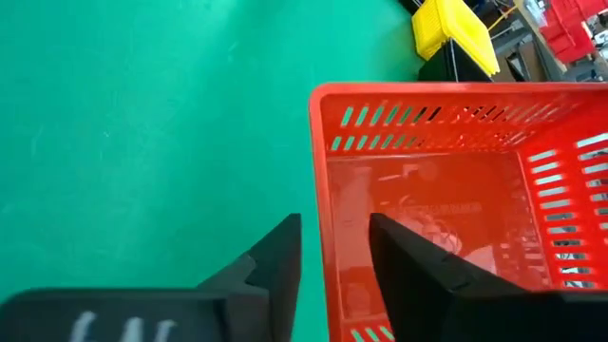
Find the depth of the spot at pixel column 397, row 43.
475mm
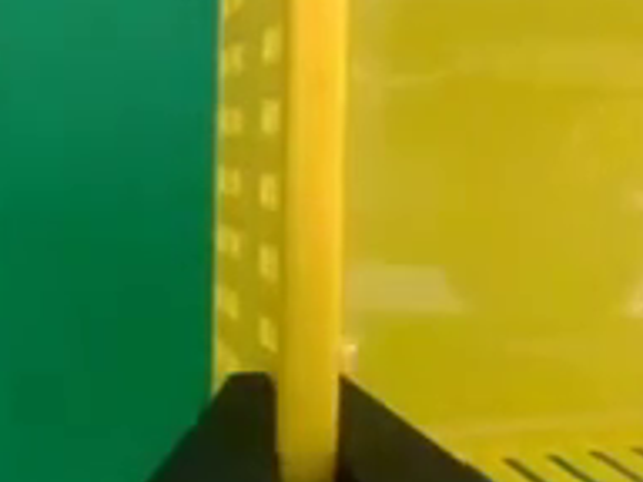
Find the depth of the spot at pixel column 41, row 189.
189mm
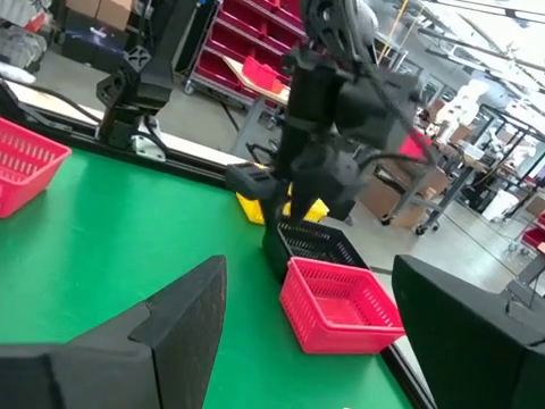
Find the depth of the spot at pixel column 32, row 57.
2335mm
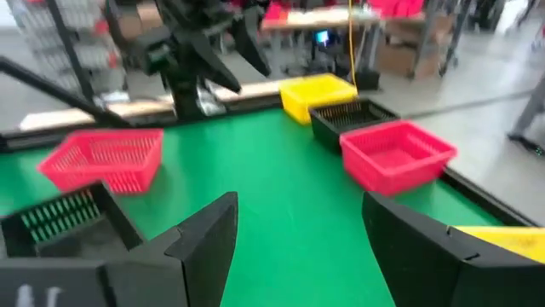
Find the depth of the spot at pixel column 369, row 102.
592mm
